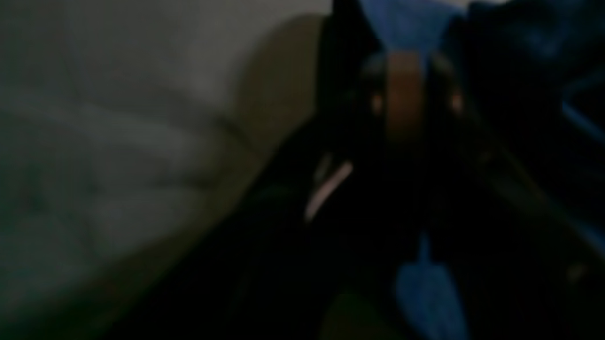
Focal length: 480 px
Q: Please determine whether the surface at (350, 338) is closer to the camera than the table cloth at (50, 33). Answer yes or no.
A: Yes.
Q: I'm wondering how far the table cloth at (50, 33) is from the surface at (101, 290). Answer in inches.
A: About 3.2 in apart.
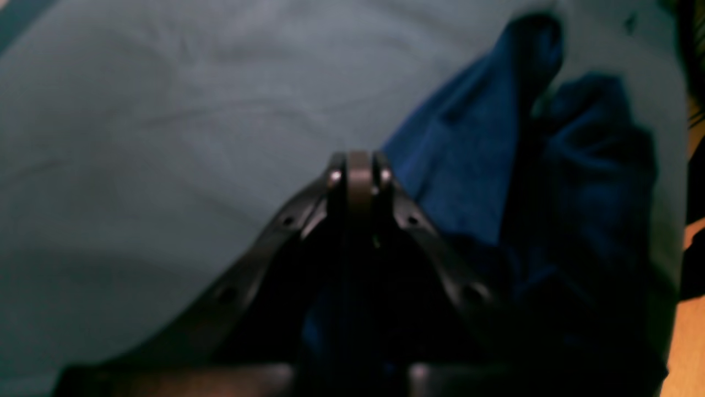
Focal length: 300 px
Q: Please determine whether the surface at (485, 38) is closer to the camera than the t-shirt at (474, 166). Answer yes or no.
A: No.
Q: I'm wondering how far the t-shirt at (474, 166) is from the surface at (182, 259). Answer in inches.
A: About 7.3 in apart.
